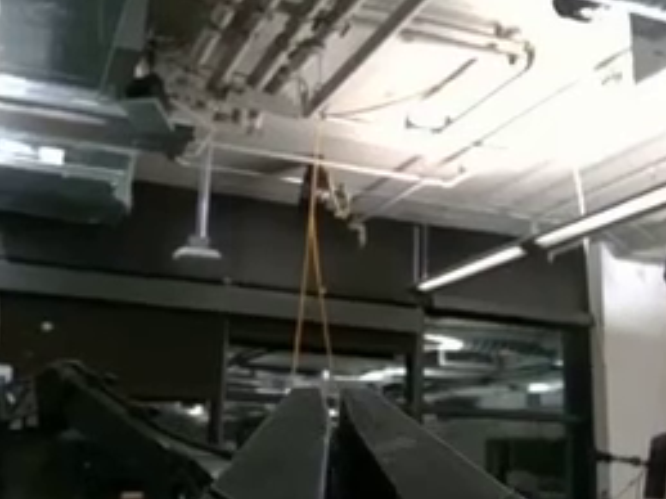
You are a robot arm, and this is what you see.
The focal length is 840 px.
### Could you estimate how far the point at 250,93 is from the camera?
4.14 m

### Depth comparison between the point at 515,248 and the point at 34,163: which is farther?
the point at 515,248

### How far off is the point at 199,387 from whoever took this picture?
4.79 m

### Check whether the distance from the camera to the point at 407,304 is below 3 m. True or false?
false

